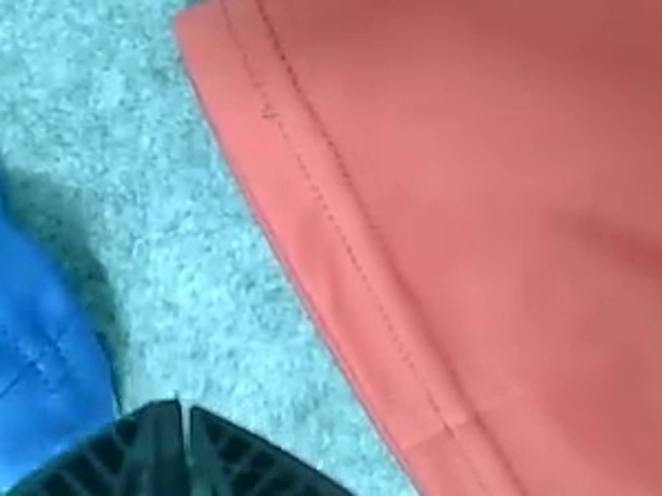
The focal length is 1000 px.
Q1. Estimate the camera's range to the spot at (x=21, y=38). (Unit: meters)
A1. That's 0.195 m.

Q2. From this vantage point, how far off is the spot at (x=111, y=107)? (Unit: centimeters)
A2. 20.2 cm or so.

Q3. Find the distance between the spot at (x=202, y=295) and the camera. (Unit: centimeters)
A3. Close to 21.9 cm.

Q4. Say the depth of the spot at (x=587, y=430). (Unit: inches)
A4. Estimated at 8.9 in.

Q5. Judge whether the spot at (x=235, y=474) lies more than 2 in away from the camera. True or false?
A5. true

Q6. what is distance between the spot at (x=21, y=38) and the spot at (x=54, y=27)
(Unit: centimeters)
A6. About 0.7 cm.

